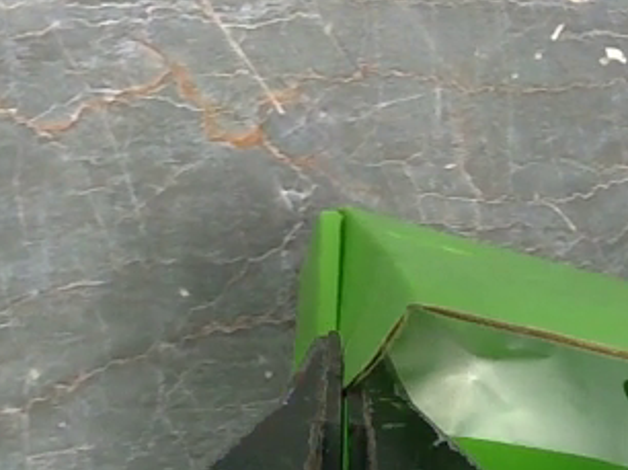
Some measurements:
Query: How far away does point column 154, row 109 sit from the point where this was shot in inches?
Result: about 8.3 in
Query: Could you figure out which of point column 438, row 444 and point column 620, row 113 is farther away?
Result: point column 620, row 113
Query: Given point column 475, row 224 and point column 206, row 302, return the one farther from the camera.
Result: point column 475, row 224
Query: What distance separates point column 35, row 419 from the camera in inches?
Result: about 7.2 in
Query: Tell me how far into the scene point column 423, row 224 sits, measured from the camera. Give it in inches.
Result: about 9.0 in
